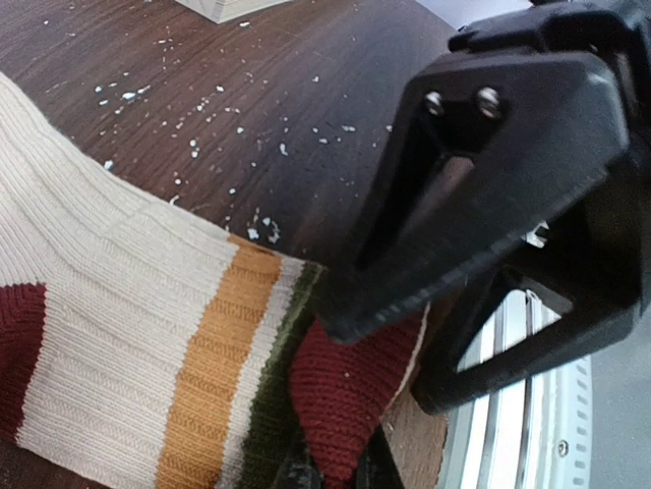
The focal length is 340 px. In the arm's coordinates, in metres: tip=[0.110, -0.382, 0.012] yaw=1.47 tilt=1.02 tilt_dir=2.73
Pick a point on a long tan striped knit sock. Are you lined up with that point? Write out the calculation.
Long tan striped knit sock: pixel (153, 328)
Spot straight below the gripper: (337, 429)
Error right in the picture ≈ -0.056 m
Error up in the picture ≈ 0.023 m
Picture right, in the arm's axes = (cos(yaw), sin(yaw)) = (cos(1.47), sin(1.47)) = (0.101, 0.995)
Picture up, in the arm's axes = (-sin(yaw), cos(yaw)) = (-0.995, 0.101)
Move = error right × picture right + error up × picture up = -0.056 × (0.101, 0.995) + 0.023 × (-0.995, 0.101) = (-0.029, -0.053) m
Target = tip + move = (0.110, -0.382) + (-0.029, -0.053) = (0.081, -0.435) m
Length of the move = √((-0.029)² + (-0.053)²) = 0.060 m
Lined up (within 0.02 m)? 0.060 ≥ 0.02, so no
